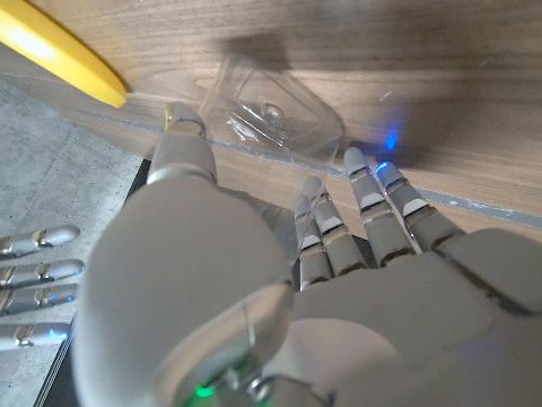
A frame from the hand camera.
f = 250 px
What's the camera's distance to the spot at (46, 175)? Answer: 70.6 cm
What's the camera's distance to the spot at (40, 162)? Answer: 69.1 cm
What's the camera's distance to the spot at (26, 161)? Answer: 67.6 cm
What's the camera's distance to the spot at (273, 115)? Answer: 13.4 cm
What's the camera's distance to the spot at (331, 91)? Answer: 13.2 cm
